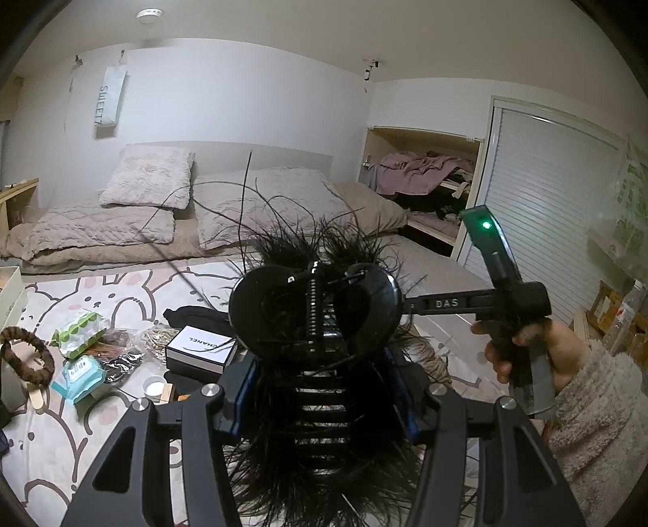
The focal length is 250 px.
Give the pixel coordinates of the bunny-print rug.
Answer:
[60,437]

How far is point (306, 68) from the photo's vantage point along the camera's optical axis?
39.71 inches

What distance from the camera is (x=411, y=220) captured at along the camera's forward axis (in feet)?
4.260

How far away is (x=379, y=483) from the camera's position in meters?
0.075

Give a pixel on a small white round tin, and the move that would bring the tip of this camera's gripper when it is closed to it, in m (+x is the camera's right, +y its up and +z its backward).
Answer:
(154, 386), offset (-0.291, -0.154, -0.200)

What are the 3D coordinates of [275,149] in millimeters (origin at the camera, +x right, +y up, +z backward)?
(-246, 685, -1190)

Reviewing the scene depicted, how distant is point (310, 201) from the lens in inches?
41.24

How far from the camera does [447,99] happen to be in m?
0.885

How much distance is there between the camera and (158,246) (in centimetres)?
71.8

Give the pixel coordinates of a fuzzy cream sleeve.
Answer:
[603, 409]

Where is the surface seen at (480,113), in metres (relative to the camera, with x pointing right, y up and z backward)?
(0.722, 0.746, -0.767)

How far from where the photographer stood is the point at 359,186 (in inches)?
55.05

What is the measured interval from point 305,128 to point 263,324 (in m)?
1.418

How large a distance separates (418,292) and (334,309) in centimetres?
77.4

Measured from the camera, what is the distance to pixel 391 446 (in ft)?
0.272

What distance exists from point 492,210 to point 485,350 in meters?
0.969

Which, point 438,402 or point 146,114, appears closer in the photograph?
point 438,402

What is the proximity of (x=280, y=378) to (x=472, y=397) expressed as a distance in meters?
0.504

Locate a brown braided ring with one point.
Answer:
(26, 357)

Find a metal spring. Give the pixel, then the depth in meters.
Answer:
[314, 312], 0.087 meters

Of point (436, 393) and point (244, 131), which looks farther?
point (244, 131)

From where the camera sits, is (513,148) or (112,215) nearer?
(112,215)

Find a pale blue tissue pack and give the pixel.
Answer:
[81, 374]
